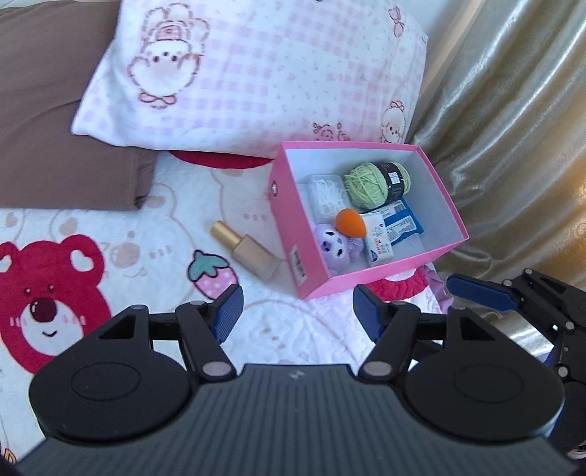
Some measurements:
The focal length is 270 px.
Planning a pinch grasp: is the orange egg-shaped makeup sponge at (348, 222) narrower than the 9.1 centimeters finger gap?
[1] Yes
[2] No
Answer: 1
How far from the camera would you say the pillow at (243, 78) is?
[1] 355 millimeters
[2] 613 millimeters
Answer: 1
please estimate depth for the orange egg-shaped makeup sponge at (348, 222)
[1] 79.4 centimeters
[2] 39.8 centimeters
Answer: 2
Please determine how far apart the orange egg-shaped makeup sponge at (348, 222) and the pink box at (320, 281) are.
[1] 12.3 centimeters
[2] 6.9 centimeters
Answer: 1
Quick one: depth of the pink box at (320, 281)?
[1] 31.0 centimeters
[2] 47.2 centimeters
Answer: 1
